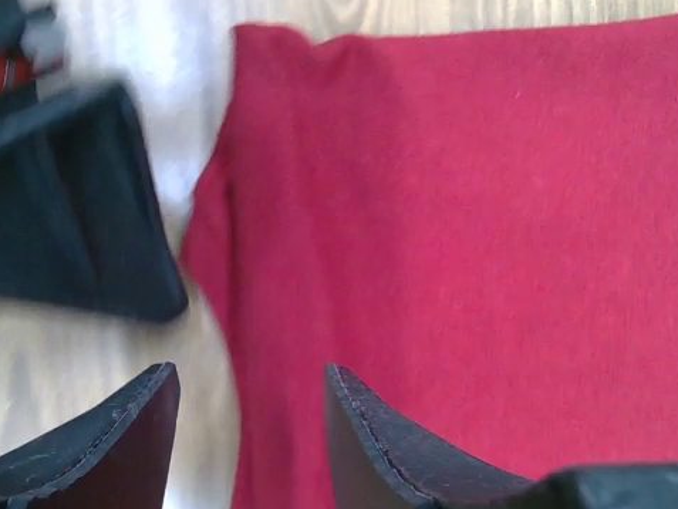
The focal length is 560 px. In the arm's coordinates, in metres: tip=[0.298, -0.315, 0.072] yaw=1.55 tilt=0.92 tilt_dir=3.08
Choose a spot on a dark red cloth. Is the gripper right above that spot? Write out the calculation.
Dark red cloth: at (481, 249)
Spot straight below the gripper: (248, 366)
Error right in the picture ≈ 0.081 m
Error up in the picture ≈ 0.040 m
Picture right, in the arm's axes = (cos(yaw), sin(yaw)) = (cos(1.55), sin(1.55)) = (0.021, 1.000)
Picture up, in the arm's axes = (-sin(yaw), cos(yaw)) = (-1.000, 0.021)
Move = error right · picture right + error up · picture up = 0.081 · (0.021, 1.000) + 0.040 · (-1.000, 0.021) = (-0.038, 0.082) m
Goal = tip + move = (0.298, -0.315) + (-0.038, 0.082) = (0.260, -0.233) m
Length of the move = √((-0.038)² + 0.082²) = 0.090 m
Lined up (within 0.02 m)? 0.090 ≥ 0.02, so no
